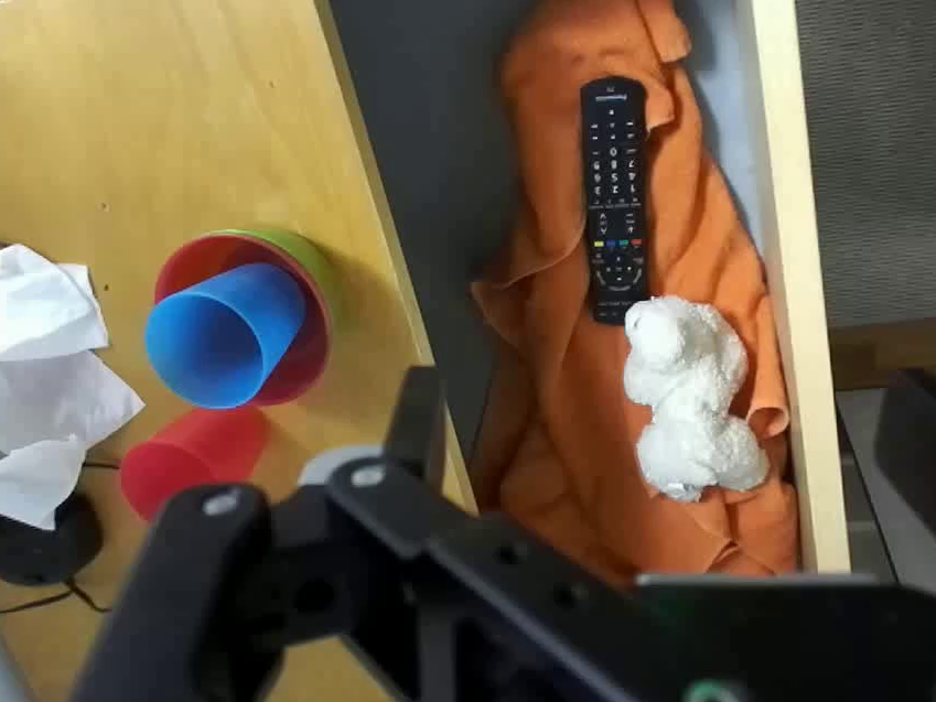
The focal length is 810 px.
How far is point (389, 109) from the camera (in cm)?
73.2
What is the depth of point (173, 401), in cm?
61.2
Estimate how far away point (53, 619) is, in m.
0.729
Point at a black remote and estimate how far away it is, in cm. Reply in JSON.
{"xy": [611, 97], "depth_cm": 65.1}
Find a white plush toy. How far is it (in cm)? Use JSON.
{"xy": [684, 370], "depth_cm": 66.2}
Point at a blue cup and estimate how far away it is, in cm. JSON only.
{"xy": [233, 304], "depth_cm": 46.2}
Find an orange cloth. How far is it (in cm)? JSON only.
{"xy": [601, 31], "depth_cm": 63.2}
